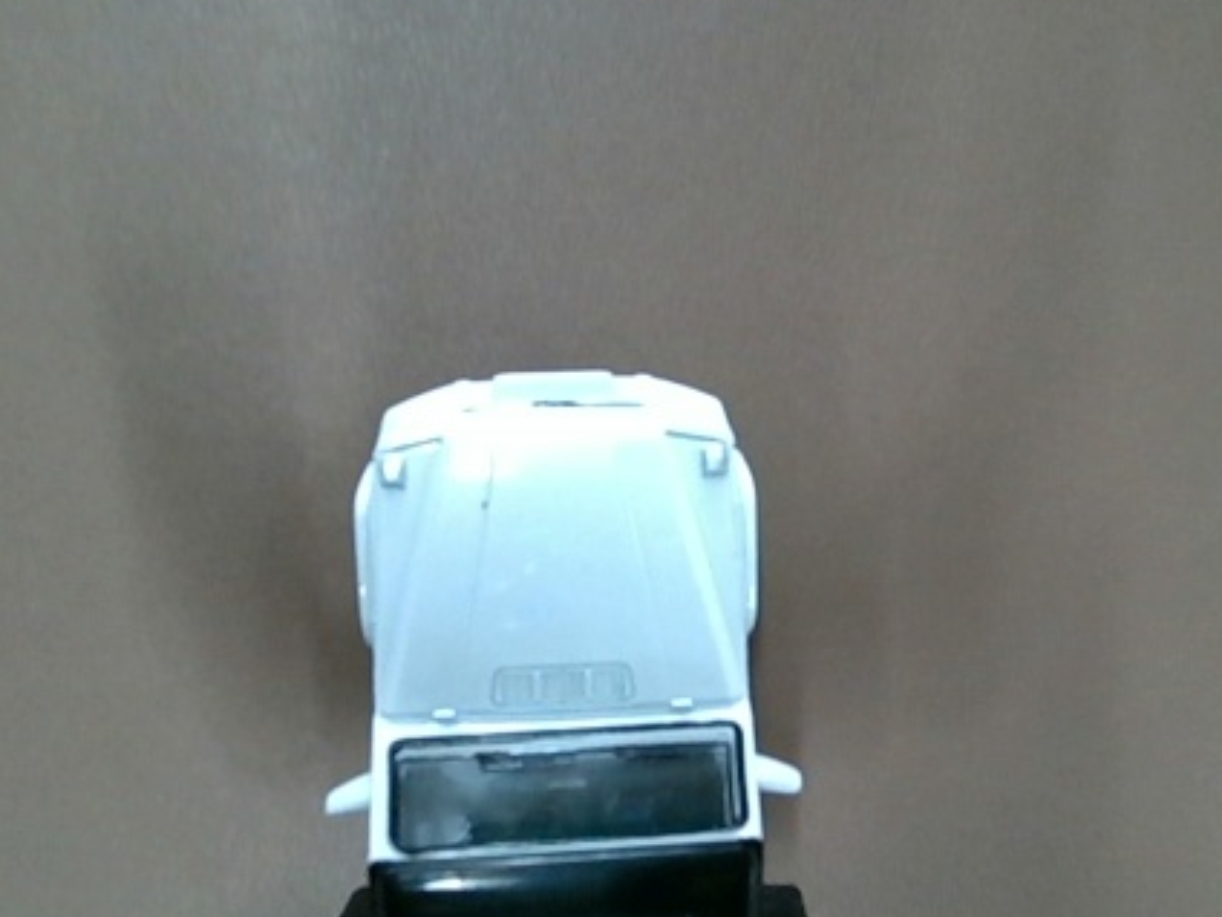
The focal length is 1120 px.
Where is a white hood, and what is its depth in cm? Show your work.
Location: (554, 601)
Edge pixels: (552, 375), (560, 715)
Apparent size = √((560 - 552)² + (715 - 375)²) = 340 px
True size ≈ 4.3 cm
Depth = focal length × true size / apparent size = 1120 × 4.3 / 340 = 14.2 cm
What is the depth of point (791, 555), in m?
0.17
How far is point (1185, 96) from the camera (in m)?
0.17
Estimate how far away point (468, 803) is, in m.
0.13
